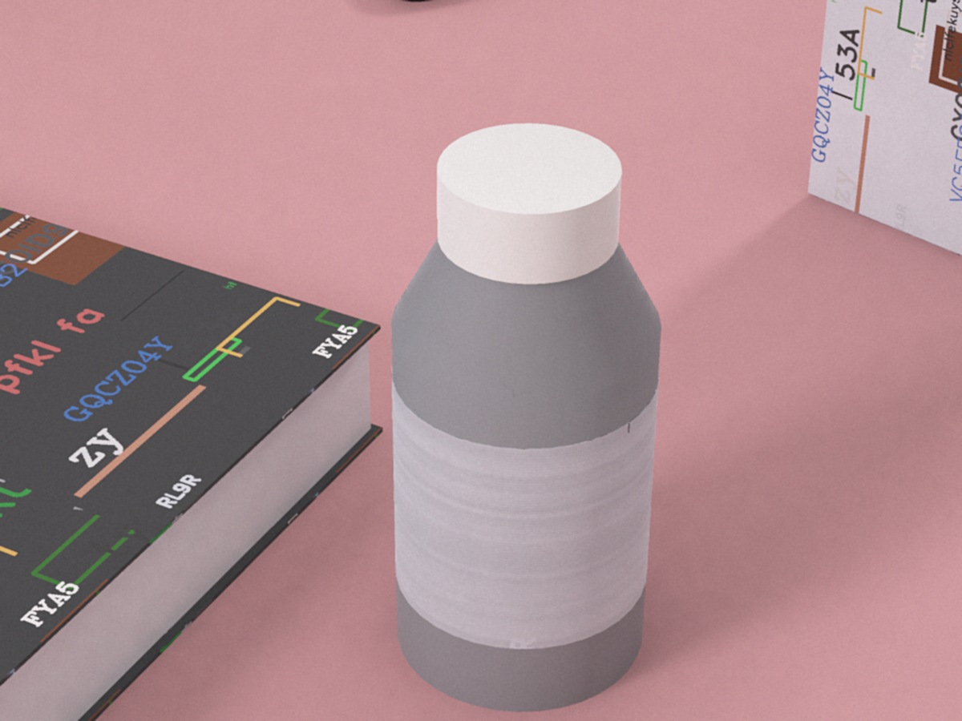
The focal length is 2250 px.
Q1. I'm trying to tell which is farther from the camera, the surface at <676, 244> or the surface at <648, 704>.
A1. The surface at <676, 244>

Q2. Compute the depth of the bottle at <523, 427> in camera coordinates.
A2. 36.7 cm

Q3. what's the real distance the surface at <175, 19> to the bottle at <523, 427>
A3. 30.4 cm

Q4. How much distance separates the camera from the surface at <413, 260>?
A4. 53.0 cm

Q5. The surface at <286, 634>: less than 90 cm from camera? Reply YES or NO.
A5. YES

Q6. Report the depth value at the surface at <175, 19>.
A6. 63.6 cm

